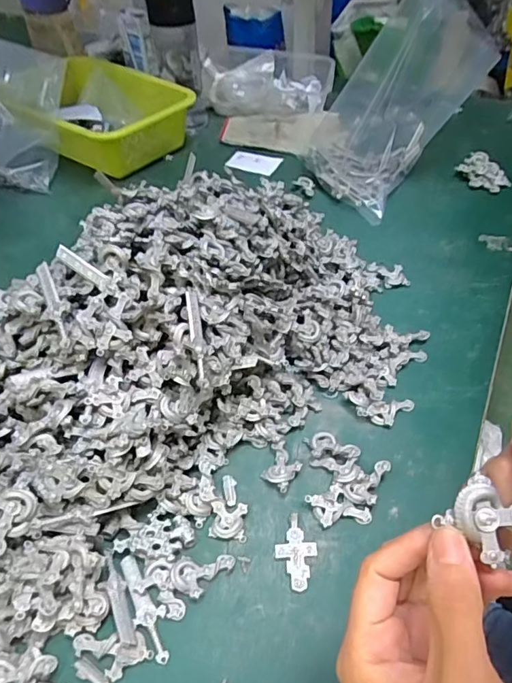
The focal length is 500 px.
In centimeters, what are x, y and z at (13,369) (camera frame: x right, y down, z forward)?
(-18.3, 2.5, 40.6)

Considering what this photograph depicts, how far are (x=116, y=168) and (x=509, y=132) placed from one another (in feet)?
2.063

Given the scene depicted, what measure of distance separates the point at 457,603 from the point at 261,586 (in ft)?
0.696

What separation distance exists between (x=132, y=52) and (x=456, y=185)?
0.647 metres

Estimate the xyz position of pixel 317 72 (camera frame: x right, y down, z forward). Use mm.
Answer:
(120, -486, 1003)

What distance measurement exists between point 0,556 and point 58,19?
0.908 m

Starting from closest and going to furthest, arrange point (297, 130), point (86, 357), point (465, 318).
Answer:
point (86, 357) < point (465, 318) < point (297, 130)

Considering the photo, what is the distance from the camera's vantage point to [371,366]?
0.465 m

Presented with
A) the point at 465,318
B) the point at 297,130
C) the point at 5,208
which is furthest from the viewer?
the point at 297,130

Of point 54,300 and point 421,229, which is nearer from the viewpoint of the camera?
point 54,300

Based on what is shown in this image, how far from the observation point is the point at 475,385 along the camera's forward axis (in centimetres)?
45.5

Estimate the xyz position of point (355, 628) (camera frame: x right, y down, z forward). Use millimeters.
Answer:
(38, 110, 175)

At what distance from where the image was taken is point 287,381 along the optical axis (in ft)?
1.458

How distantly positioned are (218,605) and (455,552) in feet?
0.711

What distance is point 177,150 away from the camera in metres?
0.860

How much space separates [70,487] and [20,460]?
0.042m

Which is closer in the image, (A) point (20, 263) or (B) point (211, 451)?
(B) point (211, 451)

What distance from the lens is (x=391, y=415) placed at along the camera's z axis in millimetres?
430

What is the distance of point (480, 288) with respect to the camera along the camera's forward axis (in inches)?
21.99

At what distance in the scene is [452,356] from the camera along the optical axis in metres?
0.484

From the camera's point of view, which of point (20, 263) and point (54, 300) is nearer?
point (54, 300)

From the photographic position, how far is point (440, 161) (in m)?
0.775

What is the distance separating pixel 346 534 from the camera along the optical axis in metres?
0.358
